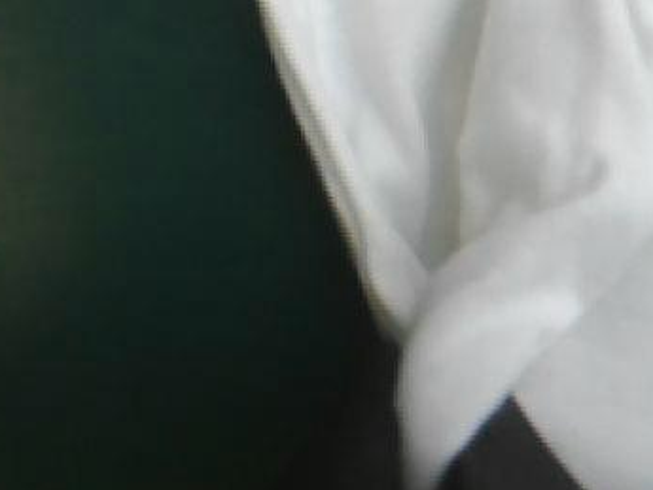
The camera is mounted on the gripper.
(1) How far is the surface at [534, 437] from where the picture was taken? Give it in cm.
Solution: 9.3 cm
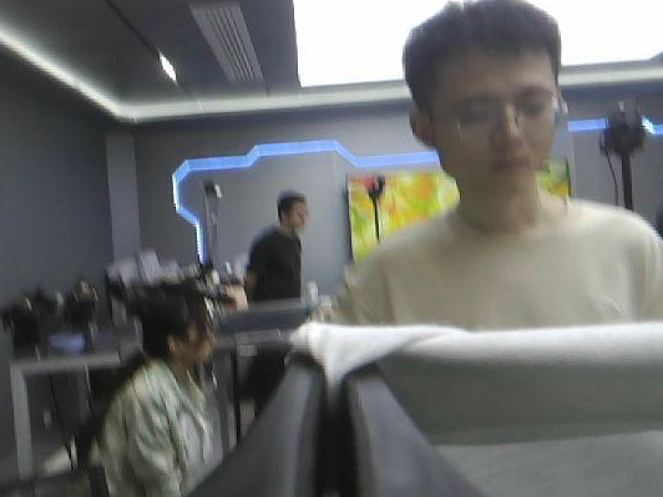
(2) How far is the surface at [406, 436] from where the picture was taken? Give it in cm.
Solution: 8.6 cm
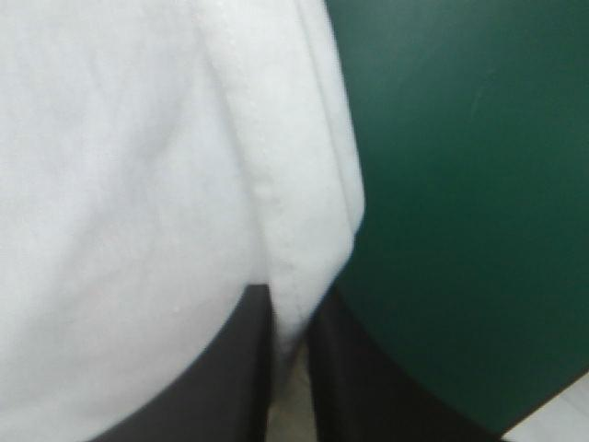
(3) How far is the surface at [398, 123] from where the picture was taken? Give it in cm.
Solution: 9.5 cm
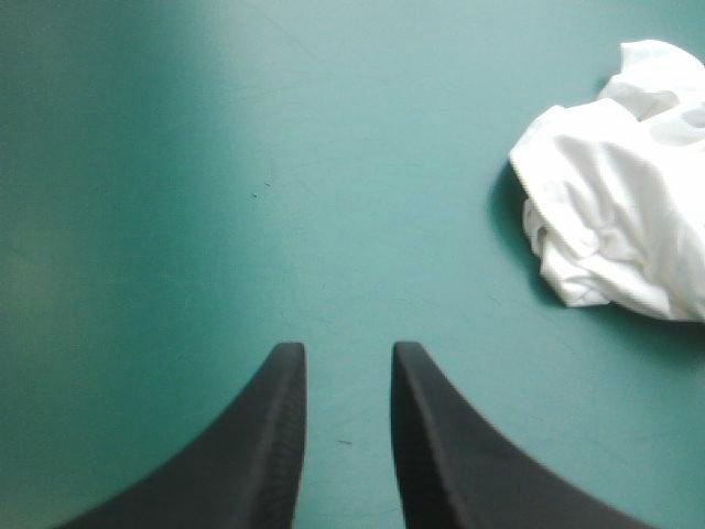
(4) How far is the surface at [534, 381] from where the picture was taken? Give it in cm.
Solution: 33.2 cm
